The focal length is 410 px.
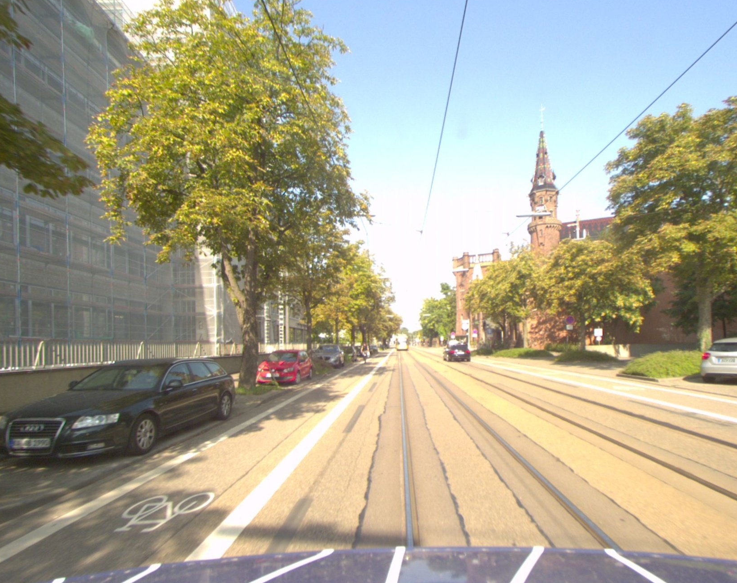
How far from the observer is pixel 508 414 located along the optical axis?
8509 mm

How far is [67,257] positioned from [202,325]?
1124cm

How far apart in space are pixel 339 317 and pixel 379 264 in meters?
13.6

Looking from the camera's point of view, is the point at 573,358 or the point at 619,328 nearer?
the point at 573,358

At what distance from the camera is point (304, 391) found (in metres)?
15.4

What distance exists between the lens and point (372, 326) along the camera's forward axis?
67111mm

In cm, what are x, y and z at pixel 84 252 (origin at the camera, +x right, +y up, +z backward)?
(-1456, 183, -2285)

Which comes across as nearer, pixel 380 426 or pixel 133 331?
pixel 380 426

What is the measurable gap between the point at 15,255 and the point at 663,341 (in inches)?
2070

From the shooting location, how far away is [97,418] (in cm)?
594

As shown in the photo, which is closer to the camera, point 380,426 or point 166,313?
point 380,426

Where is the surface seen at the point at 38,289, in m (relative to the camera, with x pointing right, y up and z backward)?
(-16.14, -0.05, -21.76)

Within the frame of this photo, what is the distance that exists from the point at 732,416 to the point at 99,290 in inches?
1179

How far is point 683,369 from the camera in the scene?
13646mm

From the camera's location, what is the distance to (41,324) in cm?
1984

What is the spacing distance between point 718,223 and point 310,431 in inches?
623

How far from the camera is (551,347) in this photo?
147 ft

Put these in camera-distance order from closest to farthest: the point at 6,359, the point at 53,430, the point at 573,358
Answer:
the point at 53,430, the point at 6,359, the point at 573,358

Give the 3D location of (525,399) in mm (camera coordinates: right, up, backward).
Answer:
(4413, -2986, -10751)

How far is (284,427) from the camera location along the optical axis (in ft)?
27.8

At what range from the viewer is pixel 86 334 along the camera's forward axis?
22.3 metres

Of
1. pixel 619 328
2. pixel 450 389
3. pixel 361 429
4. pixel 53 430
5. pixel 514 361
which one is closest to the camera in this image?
pixel 53 430

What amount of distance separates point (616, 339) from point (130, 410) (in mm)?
49210
